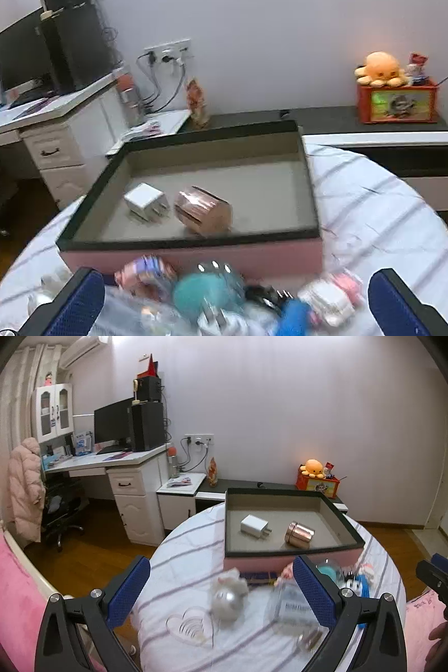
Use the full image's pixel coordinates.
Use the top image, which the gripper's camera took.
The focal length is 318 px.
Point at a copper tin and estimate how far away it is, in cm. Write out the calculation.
Position in the image: (202, 211)
Edges: (173, 205), (232, 220)
Apparent size = sqrt((232 - 173)**2 + (220 - 205)**2) = 61 px
Physical size ~ 6.7 cm
Depth = focal length * physical size / apparent size = 318 * 6.7 / 61 = 34.9 cm
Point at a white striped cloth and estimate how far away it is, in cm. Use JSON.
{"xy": [384, 220], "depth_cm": 32.3}
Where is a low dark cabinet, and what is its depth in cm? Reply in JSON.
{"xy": [389, 133], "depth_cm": 109.7}
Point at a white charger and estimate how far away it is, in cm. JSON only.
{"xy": [145, 202], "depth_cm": 39.6}
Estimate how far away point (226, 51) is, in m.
1.35
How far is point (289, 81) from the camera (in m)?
1.38
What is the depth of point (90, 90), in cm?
121.7
